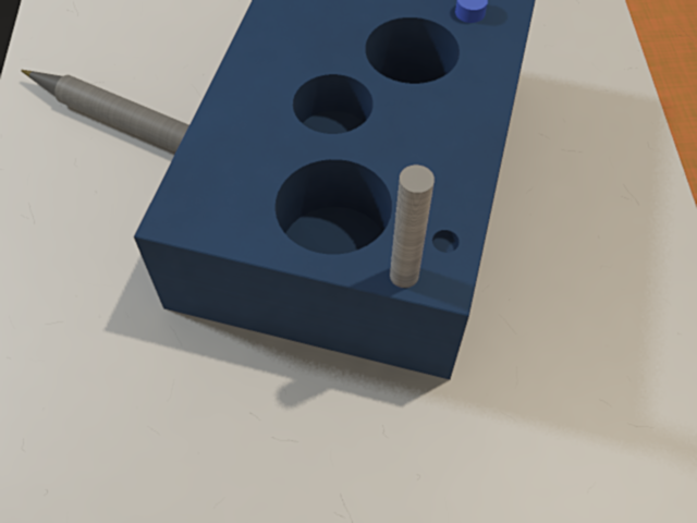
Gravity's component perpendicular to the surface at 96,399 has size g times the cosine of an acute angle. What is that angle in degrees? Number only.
0
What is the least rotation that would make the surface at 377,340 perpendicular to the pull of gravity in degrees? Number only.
90
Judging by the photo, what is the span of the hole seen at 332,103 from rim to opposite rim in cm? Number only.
4
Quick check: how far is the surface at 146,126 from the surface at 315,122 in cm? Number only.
10
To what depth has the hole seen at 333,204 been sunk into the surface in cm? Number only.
4
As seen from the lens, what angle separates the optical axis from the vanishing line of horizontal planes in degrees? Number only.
58
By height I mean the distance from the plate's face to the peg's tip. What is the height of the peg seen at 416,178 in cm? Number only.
7
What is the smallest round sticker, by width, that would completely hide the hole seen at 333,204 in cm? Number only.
5
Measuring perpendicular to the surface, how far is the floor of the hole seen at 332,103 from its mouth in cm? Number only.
3
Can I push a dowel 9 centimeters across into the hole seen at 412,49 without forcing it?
Nope
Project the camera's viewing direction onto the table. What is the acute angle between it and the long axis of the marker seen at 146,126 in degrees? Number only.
63
